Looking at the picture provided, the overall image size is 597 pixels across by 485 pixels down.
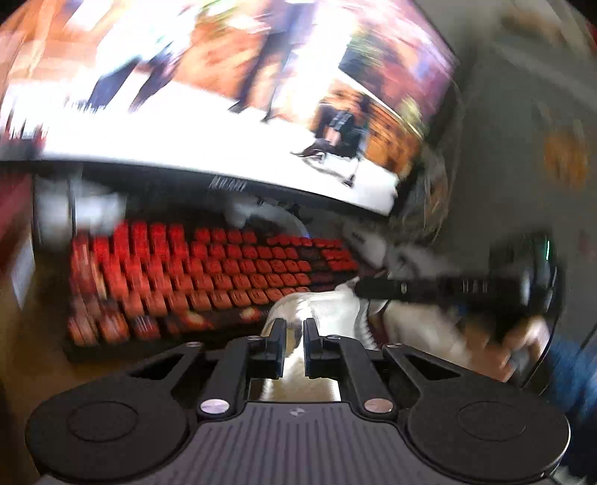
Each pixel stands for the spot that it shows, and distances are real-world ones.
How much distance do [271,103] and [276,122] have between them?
22mm

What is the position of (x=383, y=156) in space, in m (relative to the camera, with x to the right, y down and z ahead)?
(0.131, -0.158, 0.390)

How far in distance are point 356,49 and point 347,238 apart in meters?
0.315

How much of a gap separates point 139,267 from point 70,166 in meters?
0.118

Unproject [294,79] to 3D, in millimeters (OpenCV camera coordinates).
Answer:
(-3, -195, 257)

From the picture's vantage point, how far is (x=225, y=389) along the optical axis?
6.7 cm

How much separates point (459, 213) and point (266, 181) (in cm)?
40.2

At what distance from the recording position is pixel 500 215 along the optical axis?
0.420m

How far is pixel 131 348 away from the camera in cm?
15.9

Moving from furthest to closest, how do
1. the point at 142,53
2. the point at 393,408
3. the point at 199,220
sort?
the point at 199,220, the point at 142,53, the point at 393,408

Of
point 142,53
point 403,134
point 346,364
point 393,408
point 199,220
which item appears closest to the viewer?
point 393,408

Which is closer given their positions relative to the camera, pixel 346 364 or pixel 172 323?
pixel 346 364

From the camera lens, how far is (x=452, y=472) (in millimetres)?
35

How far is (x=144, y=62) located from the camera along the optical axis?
0.172m

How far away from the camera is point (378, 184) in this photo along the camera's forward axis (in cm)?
41.7

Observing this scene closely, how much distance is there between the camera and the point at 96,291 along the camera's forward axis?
6.55 inches

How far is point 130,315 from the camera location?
0.171 meters

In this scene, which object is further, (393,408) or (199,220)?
(199,220)

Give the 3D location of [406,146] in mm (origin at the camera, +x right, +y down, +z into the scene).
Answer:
(179, -186, 404)

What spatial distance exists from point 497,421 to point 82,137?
0.991 ft

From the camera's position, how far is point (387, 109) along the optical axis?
34.3 centimetres

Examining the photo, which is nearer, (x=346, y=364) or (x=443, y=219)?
(x=346, y=364)

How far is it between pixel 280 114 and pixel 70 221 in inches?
9.72
